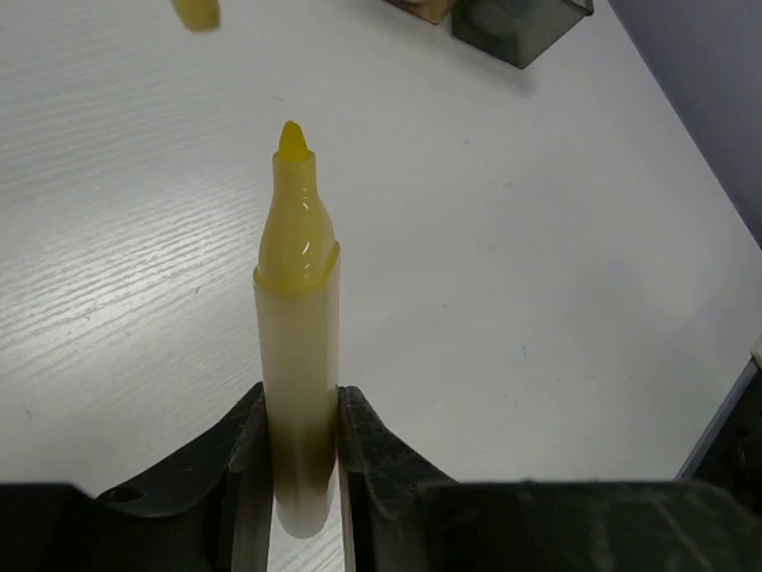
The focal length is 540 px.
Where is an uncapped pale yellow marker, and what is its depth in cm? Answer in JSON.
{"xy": [297, 301], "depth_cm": 9.3}
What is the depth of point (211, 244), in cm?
26.2
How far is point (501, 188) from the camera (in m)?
0.37
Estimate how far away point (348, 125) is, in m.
0.32
